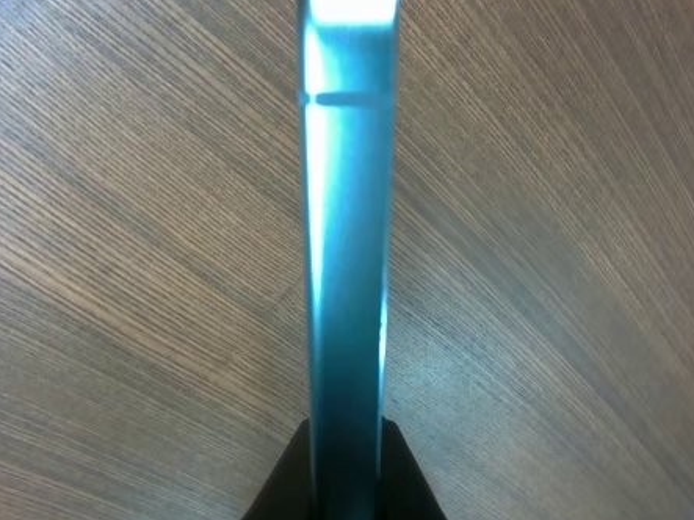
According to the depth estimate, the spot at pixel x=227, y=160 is 9.4 inches from the camera.
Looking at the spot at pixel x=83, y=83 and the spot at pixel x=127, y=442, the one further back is the spot at pixel x=127, y=442.
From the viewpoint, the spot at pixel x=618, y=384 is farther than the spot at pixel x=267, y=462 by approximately 3.0 inches.
